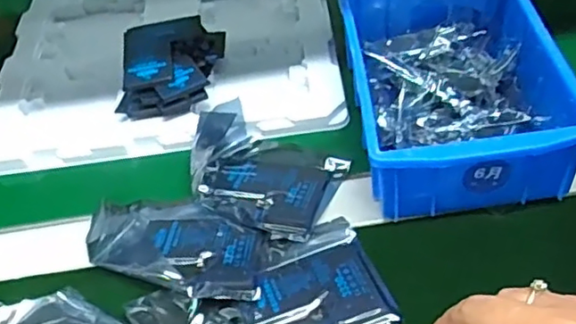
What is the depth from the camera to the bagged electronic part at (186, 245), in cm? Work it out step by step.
Edge pixels: (92, 216), (259, 270)
Physical size across the line of sight ~ 11.1 cm
Apparent size = sqrt((259 - 92)**2 + (270 - 216)**2) = 176 px
Focal length ~ 610 px
Distance = focal length * physical size / apparent size = 610 * 11.1 / 176 = 38.5 cm
